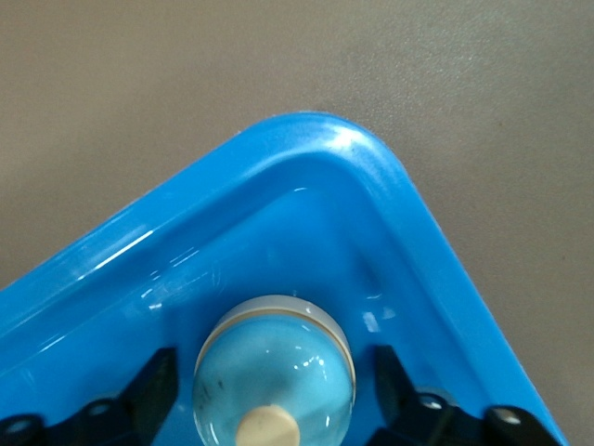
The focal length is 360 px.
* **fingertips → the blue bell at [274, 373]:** 4.7cm
